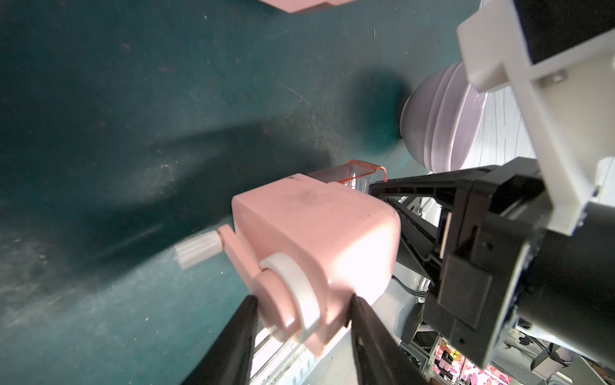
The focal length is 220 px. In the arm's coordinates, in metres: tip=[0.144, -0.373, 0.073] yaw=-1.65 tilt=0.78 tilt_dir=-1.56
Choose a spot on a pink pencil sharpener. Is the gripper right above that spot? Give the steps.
Pink pencil sharpener: at (316, 227)
Where the gripper would land: (304, 310)
Error right in the image ≈ 0.013 m
Error up in the image ≈ 0.032 m
Image right, in the arm's axes = (cos(yaw), sin(yaw)) = (cos(-1.65), sin(-1.65)) = (-0.079, -0.997)
Image up, in the arm's axes = (-sin(yaw), cos(yaw)) = (0.997, -0.079)
Move = error right · image right + error up · image up = 0.013 · (-0.079, -0.997) + 0.032 · (0.997, -0.079) = (0.031, -0.015) m
Goal = tip + move = (0.144, -0.373) + (0.031, -0.015) = (0.175, -0.388) m
Length of the move = √(0.031² + (-0.015)²) = 0.034 m
Lined up (within 0.02 m)? 0.034 ≥ 0.02, so no
